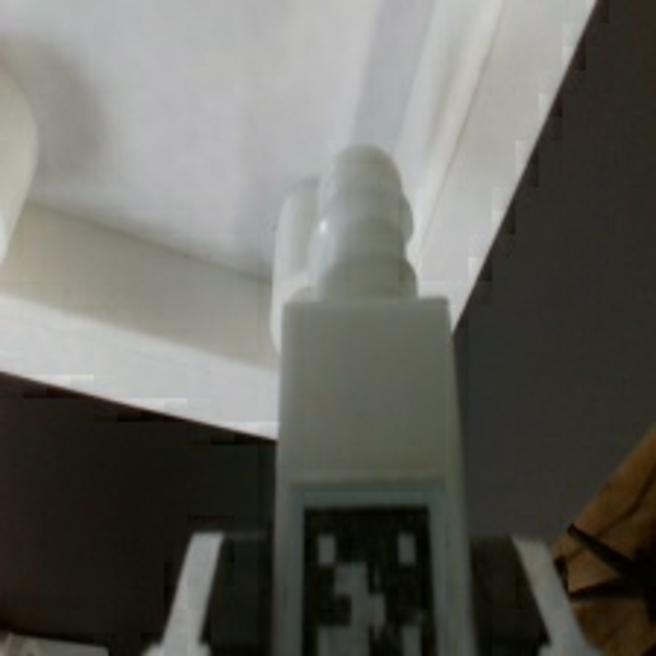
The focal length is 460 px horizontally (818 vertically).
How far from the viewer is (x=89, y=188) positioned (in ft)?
0.541

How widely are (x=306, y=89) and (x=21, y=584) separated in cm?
30.4

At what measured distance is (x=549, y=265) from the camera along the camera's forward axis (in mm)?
190

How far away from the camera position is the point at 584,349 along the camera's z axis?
21.5 cm

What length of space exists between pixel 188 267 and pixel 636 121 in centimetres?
16.4

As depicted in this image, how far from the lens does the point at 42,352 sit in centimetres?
16.7

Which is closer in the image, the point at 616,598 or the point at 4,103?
the point at 4,103

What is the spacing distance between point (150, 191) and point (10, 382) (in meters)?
0.110

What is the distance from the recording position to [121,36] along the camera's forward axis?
14.0cm

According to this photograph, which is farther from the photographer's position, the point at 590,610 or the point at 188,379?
the point at 590,610

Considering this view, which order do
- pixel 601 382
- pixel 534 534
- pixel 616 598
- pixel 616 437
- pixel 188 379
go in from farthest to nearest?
pixel 616 598, pixel 534 534, pixel 616 437, pixel 601 382, pixel 188 379

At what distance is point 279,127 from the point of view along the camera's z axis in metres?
0.154

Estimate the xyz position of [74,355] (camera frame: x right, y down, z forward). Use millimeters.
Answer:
(-93, 7, 167)

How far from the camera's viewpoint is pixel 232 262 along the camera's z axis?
0.181 metres

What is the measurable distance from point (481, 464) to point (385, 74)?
6.22 inches

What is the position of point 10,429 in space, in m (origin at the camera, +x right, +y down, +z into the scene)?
(-0.164, 0.030, 0.236)

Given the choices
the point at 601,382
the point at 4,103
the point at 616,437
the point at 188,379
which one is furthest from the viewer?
the point at 616,437

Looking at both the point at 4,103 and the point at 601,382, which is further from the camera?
the point at 601,382

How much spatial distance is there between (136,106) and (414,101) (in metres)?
0.089

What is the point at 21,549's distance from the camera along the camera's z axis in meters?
0.296

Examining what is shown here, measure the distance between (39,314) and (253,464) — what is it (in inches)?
4.77

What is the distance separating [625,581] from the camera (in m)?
1.855

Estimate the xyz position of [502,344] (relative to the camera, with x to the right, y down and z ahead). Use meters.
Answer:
(0.078, 0.005, 0.212)
